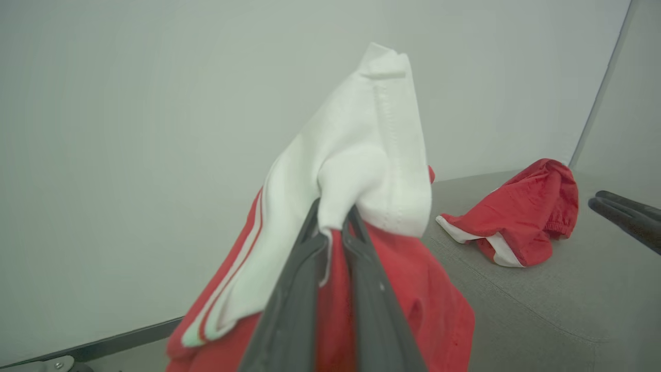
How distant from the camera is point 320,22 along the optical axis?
0.494m

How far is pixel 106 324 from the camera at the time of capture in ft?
1.827

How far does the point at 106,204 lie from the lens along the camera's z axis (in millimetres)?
461

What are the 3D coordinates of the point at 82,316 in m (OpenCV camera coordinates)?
(-0.552, 0.261, 0.524)

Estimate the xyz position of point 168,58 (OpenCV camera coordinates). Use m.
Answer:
(-0.279, -0.239, 0.415)

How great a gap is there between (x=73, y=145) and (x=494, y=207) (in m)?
0.755

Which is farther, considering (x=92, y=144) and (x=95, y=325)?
(x=95, y=325)

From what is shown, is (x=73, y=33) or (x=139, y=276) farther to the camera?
(x=139, y=276)

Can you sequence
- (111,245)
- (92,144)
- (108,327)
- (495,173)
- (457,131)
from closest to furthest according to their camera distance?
(92,144), (111,245), (108,327), (457,131), (495,173)

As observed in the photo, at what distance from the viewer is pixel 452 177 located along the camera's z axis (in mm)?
882

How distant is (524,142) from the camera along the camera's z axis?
1029 mm

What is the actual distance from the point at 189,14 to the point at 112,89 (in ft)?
0.580

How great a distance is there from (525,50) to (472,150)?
0.351 meters

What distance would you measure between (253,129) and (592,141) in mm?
1403

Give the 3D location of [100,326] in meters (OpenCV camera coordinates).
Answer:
(-0.537, 0.296, 0.553)

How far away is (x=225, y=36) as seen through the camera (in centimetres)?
43.8

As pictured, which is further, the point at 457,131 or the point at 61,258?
the point at 457,131

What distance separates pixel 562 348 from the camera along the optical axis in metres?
0.343

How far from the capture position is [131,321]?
0.585 metres

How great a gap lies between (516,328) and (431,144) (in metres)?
0.537

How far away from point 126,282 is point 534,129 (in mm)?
1466

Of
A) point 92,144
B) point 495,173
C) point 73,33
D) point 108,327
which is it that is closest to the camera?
point 73,33

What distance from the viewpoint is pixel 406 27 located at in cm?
58.0
